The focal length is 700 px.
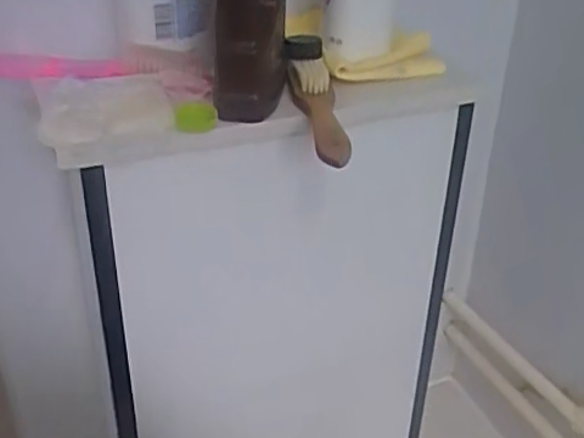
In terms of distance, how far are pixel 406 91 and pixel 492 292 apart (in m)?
0.54

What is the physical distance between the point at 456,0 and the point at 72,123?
39.6cm

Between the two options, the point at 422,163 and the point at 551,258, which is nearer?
the point at 422,163

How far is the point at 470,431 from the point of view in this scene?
1.03 m

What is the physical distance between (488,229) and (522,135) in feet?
0.54

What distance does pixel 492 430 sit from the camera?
1.02 m

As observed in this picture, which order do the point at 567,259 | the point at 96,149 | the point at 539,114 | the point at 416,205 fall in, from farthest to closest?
1. the point at 567,259
2. the point at 539,114
3. the point at 416,205
4. the point at 96,149

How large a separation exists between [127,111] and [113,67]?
0.07m

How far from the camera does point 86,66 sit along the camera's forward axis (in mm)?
585

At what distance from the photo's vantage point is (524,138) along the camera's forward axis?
86.7 centimetres

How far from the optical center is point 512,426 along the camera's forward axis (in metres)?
1.01

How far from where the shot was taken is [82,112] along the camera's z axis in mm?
543

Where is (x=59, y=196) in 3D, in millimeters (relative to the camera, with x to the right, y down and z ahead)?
(-246, -24, 751)

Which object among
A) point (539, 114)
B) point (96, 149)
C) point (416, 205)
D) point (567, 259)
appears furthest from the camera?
point (567, 259)

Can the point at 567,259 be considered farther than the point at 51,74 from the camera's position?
Yes

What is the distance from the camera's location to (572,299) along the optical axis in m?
1.03

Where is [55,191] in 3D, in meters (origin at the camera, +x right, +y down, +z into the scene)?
(-0.248, -0.029, 0.745)

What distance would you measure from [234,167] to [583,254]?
2.033 ft

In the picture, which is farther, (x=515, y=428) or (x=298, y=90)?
(x=515, y=428)

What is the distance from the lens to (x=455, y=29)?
0.73m

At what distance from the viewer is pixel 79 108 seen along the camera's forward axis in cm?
54.5

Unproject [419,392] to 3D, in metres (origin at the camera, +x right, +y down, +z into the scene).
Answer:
(0.151, 0.205, 0.834)
